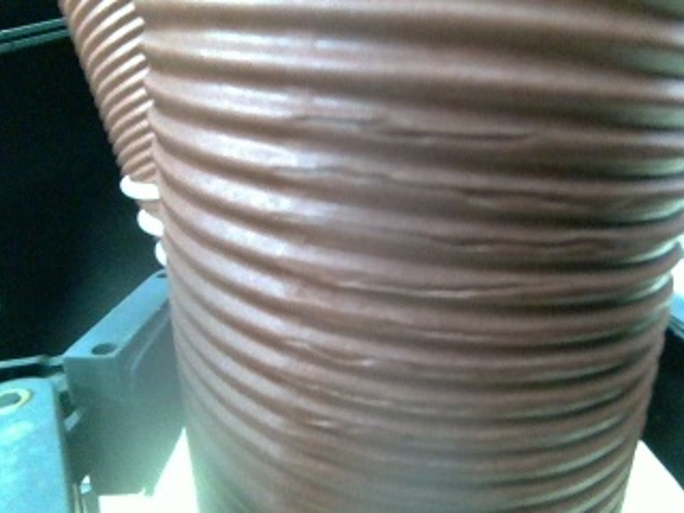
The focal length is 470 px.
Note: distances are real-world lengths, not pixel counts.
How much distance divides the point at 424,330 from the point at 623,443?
1.49 inches

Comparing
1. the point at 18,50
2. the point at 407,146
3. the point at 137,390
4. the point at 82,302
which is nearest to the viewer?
the point at 407,146

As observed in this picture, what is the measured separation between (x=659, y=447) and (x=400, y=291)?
0.207 feet

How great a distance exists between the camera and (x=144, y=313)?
7.7cm

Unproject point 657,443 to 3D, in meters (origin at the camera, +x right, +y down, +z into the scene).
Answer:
(0.054, 0.032, 0.078)

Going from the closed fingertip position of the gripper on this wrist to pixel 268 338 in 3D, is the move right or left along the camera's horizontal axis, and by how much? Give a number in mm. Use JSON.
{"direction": "left", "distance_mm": 20}

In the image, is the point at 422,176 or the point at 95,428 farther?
the point at 95,428

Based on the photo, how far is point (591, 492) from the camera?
6.2 centimetres

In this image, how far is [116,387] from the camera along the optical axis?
67mm

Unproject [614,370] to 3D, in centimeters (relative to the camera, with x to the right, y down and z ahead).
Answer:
(3.4, 1.4, 5.8)

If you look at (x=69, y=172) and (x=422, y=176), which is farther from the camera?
(x=69, y=172)

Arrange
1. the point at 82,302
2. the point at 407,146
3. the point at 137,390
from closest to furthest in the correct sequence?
the point at 407,146 < the point at 137,390 < the point at 82,302

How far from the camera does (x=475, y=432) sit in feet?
0.18

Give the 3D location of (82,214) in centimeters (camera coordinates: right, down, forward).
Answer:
(-67.1, -10.8, 121.1)

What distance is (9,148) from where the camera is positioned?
42.68 inches

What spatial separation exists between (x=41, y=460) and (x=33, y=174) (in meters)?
1.30

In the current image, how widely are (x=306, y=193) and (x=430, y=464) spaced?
35mm

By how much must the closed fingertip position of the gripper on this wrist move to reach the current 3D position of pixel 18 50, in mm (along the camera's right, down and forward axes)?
(-743, -474, 947)

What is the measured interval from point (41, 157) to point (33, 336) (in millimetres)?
452

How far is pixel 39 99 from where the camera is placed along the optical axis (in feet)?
3.62

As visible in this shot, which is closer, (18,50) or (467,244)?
(467,244)

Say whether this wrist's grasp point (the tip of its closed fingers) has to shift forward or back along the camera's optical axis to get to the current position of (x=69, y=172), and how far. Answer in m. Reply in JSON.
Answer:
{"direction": "forward", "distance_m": 1.062}

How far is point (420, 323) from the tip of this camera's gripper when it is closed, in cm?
6.3

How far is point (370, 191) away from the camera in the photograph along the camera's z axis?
0.05m

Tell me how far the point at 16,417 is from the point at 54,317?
4.453ft

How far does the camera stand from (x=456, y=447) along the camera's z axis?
0.177ft

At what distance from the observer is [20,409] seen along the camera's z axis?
2.47 inches
